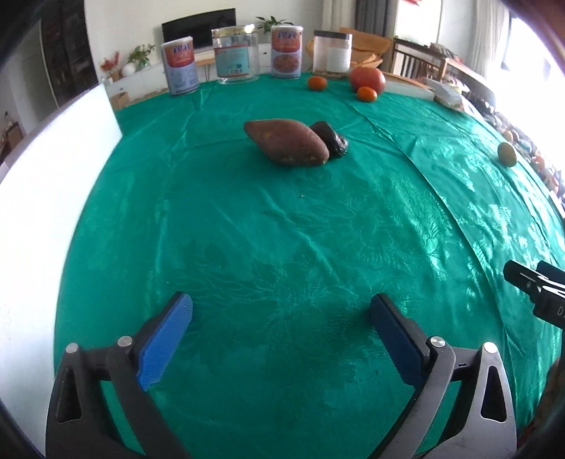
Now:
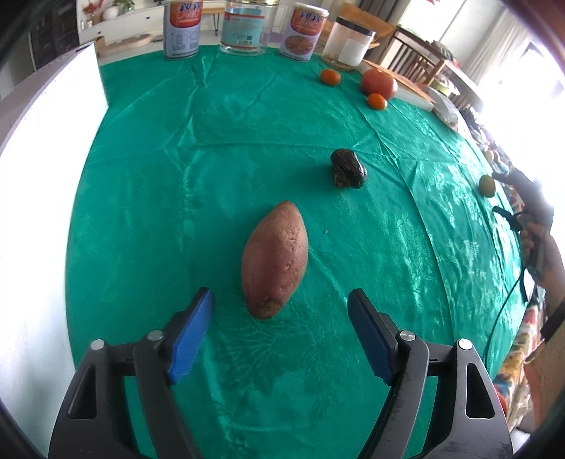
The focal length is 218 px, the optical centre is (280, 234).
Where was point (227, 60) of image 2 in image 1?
[223, 89]
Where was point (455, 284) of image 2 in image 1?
[488, 249]
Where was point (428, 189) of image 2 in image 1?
[433, 157]
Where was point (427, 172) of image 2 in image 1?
[430, 144]
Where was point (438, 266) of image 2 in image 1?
[459, 228]
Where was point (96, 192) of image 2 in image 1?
[104, 191]
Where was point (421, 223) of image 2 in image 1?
[427, 186]
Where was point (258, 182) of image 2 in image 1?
[234, 165]
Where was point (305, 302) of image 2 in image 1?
[271, 263]
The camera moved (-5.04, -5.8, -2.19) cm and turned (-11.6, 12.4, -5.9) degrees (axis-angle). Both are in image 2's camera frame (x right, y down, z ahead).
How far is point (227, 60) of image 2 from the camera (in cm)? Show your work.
Match in image 1: (223, 89)
Lens distortion: too large to triangulate
Depth ≈ 26.2 cm
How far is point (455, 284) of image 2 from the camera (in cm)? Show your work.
Match in image 1: (488, 249)
Lens distortion: too large to triangulate
Depth ≈ 19.1 cm
